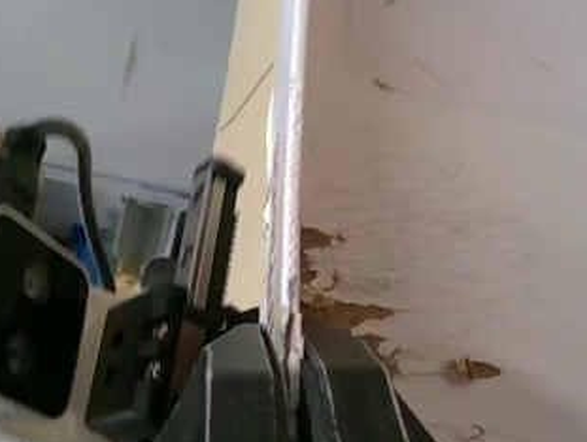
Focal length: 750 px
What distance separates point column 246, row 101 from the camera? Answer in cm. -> About 65.6 centimetres.
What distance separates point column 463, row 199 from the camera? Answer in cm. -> About 13.7 centimetres.
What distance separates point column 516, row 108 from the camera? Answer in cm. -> About 15.1 centimetres.
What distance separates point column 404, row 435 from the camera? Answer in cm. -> About 6.8 centimetres.
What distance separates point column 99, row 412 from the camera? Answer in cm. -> About 18.4 centimetres.
